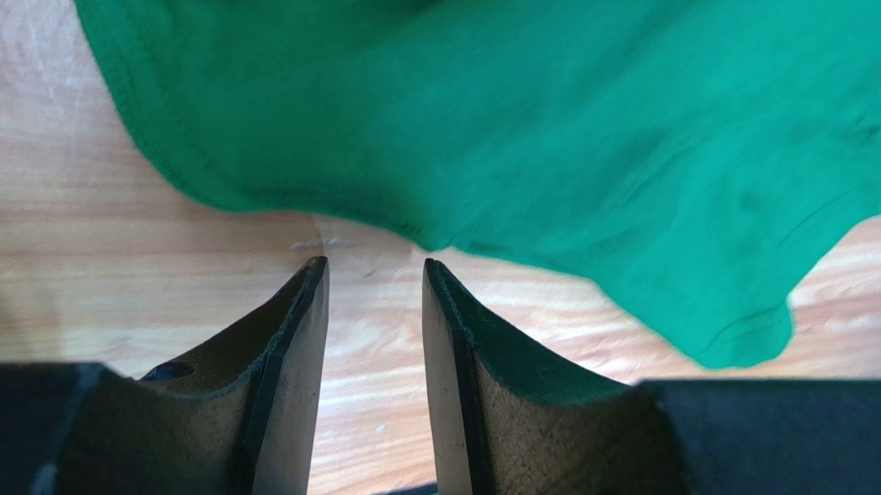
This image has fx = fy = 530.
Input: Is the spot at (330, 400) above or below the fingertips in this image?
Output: below
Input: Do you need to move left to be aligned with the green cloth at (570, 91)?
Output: nope
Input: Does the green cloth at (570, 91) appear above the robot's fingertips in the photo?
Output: yep
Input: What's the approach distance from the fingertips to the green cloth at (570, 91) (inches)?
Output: roughly 1.6 inches
